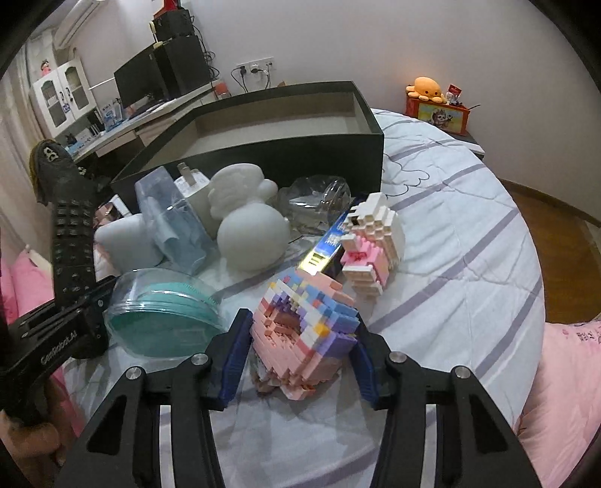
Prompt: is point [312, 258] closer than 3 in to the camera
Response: No.

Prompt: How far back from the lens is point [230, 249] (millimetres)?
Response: 140 mm.

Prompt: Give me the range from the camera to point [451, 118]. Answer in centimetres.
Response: 81.9 cm.

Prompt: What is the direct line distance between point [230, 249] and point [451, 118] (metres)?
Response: 1.280 m.

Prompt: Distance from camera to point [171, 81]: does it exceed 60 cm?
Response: Yes.

